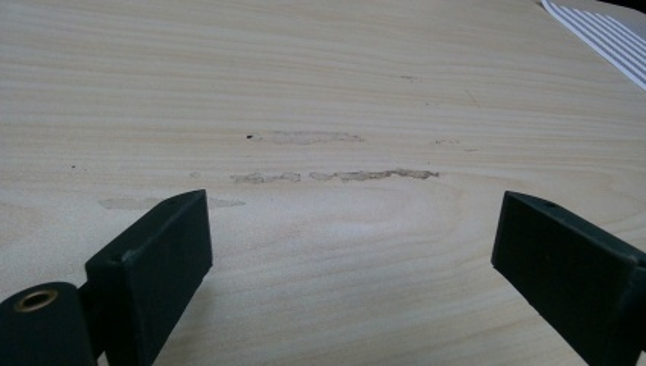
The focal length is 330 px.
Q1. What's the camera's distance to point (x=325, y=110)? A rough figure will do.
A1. Roughly 18 centimeters.

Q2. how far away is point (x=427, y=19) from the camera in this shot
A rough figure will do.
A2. Roughly 29 centimeters.

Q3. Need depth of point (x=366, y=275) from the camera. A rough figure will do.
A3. Roughly 12 centimeters.

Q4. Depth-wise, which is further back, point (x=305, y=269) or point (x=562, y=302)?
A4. Point (x=305, y=269).

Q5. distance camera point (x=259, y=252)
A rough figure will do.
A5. Roughly 12 centimeters.

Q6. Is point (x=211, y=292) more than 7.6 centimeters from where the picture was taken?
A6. Yes.

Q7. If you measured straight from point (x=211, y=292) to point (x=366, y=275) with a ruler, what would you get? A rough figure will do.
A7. Roughly 5 centimeters.

